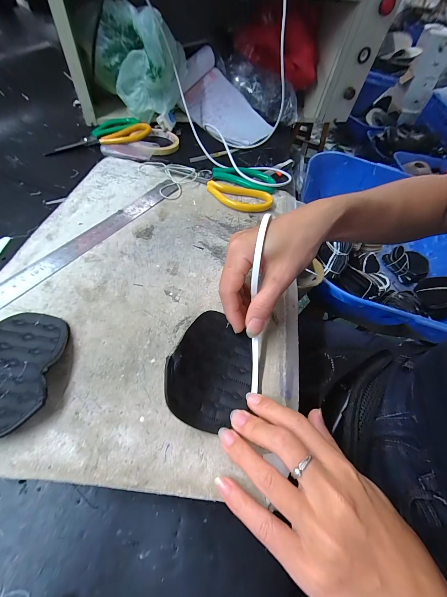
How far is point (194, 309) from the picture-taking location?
0.827ft

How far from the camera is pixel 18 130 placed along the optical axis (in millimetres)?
451

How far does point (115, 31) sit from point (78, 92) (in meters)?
0.13

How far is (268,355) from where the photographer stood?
234mm

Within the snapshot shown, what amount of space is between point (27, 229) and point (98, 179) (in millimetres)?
118

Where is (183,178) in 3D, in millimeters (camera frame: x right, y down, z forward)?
(-62, -186, 377)

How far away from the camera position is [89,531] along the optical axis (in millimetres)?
173

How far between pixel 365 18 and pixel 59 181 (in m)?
0.69

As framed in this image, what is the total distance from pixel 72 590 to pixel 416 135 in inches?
103.62

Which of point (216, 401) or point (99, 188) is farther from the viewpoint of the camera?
point (99, 188)

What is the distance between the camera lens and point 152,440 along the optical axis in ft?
0.60

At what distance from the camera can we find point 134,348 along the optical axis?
22.3 cm

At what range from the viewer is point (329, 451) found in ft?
0.53

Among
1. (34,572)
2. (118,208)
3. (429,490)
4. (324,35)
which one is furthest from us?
(324,35)

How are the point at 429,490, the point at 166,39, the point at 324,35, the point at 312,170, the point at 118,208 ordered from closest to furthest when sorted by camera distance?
the point at 429,490 < the point at 118,208 < the point at 166,39 < the point at 324,35 < the point at 312,170

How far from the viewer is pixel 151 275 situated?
0.27 m

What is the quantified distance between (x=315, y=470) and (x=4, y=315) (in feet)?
0.93

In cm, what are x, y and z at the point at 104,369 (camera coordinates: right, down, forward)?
(-10.2, 6.0, 21.0)

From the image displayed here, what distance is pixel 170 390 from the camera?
0.588 feet

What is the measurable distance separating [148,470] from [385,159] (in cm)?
239.5

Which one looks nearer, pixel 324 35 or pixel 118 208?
pixel 118 208

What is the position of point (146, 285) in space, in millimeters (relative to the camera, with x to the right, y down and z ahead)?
(-83, -14, 263)

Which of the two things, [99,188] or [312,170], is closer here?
[99,188]
